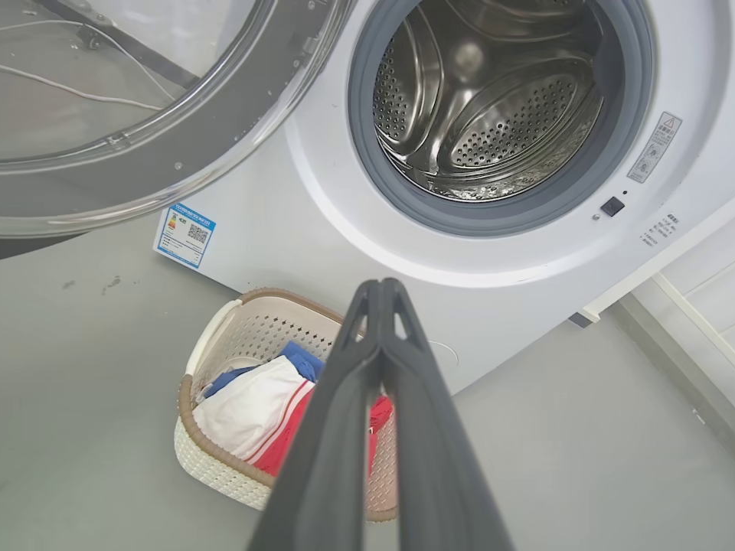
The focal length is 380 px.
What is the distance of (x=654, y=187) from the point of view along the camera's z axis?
43.7cm

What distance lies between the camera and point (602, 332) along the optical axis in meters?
1.415

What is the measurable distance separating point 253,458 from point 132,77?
41.3cm

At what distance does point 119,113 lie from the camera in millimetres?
272

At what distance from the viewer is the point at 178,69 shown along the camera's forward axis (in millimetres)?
276

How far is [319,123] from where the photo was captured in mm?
463

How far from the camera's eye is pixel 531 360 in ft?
3.413

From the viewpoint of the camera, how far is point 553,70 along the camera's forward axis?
2.247 feet

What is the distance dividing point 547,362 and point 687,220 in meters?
0.726

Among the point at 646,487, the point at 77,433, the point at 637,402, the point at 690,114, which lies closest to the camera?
the point at 690,114

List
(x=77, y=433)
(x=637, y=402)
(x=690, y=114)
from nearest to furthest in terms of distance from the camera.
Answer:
(x=690, y=114) → (x=77, y=433) → (x=637, y=402)

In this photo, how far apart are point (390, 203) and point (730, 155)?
16.11 inches

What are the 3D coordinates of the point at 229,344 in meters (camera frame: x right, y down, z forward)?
(-0.193, 0.097, 0.545)

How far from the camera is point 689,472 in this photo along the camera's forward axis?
1.073 metres

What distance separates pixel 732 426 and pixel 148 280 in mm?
2054

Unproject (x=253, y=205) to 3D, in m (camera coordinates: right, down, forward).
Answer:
(-0.157, -0.098, 0.532)

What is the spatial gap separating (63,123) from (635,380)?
1.641 m

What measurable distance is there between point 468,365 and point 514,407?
0.961ft

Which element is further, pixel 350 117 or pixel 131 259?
pixel 131 259

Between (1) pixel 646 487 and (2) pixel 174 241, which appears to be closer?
(2) pixel 174 241

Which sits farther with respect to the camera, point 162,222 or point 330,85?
point 162,222

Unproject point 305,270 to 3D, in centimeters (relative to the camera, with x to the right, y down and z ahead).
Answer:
(-9.5, -0.8, 59.3)

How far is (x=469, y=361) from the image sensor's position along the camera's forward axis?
2.214ft
